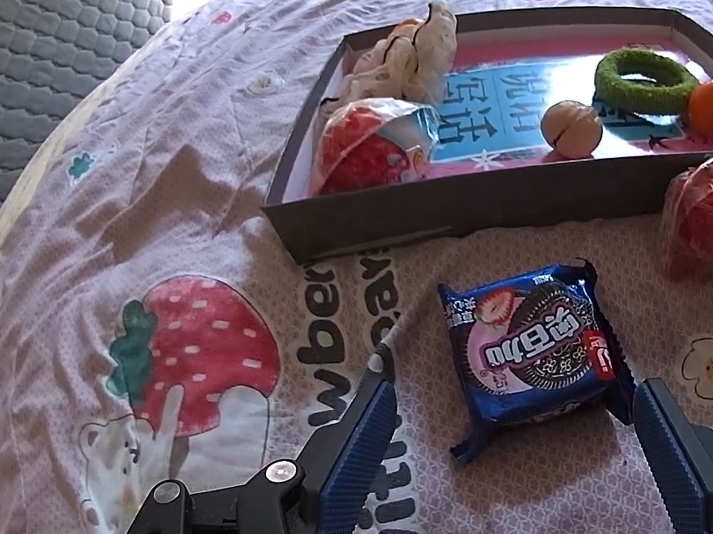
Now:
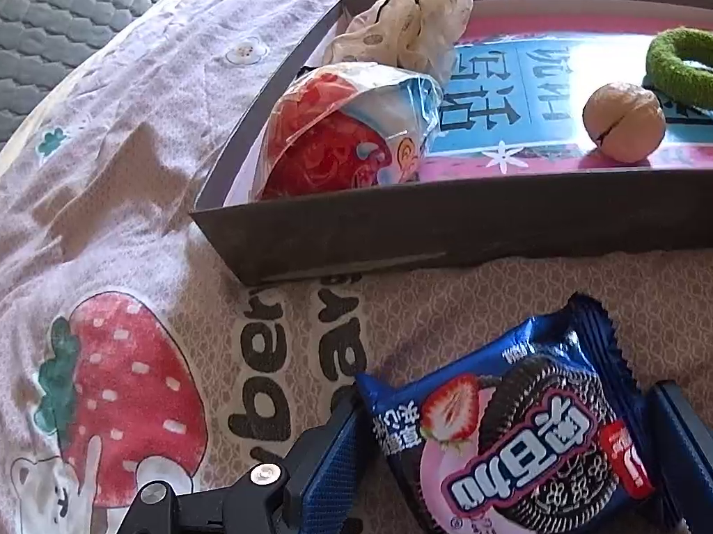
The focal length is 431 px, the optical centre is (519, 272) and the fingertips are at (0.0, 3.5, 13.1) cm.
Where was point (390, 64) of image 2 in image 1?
[401, 97]
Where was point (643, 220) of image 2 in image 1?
[584, 196]
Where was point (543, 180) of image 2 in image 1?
[515, 173]
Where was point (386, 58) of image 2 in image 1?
[394, 90]
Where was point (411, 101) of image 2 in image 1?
[420, 125]
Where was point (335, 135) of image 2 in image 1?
[372, 150]
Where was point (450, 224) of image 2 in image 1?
[451, 208]
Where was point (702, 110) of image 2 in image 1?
[638, 114]
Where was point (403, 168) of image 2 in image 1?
[417, 171]
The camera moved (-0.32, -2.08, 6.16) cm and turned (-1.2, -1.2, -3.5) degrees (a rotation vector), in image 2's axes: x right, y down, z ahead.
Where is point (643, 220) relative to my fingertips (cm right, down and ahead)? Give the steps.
In image 1: (584, 196)
Lens distortion: small
With the camera's turn undone = (584, 196) rotated by (1.2, 1.2, 3.5) degrees = (598, 191)
Shift in x = 598 - 643 = -45 px
Pixels from centre = 598 - 519 = 79 px
Depth = (focal length × move right - pixels from centre × move ahead) / shift = (431 × (-0.32) - 79 × 6.16) / (-45) = (-137.92 - 486.64) / (-45) = -624.56 / (-45) = 13.9 cm
Right of the camera ≈ 4.2 cm
Down from the camera ≈ -1.8 cm
Offset = (right, down, depth) - fingertips = (4.2, -1.8, 13.9) - (0.0, 3.5, 13.1) = (4.2, -5.3, 0.8) cm
Would the fingertips close on that exact spot? no
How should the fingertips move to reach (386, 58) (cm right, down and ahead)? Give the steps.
In image 1: (394, 90)
Lens distortion: too large to triangulate
Depth by eye ≈ 17.1 cm
Right of the camera ≈ -6.0 cm
Down from the camera ≈ -9.7 cm
Offset = (right, down, depth) - fingertips = (-6.0, -9.7, 17.1) - (0.0, 3.5, 13.1) = (-6.0, -13.2, 4.0) cm
Would the fingertips close on that exact spot? no
